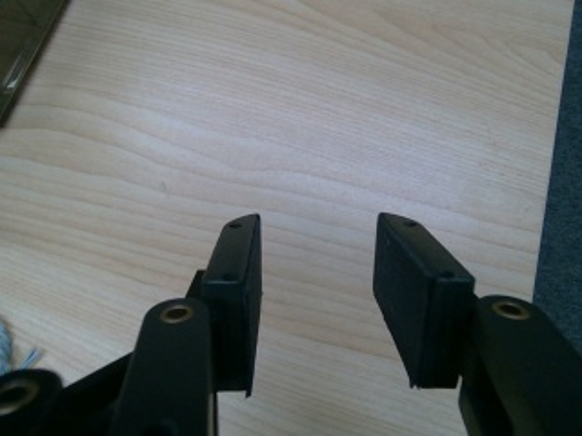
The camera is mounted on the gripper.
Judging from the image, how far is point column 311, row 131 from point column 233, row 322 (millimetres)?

Around 148 mm

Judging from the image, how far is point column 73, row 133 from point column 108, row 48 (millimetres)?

Around 55 mm

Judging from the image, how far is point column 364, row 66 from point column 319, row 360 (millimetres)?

Around 156 mm

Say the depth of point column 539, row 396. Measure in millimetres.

Around 53 mm

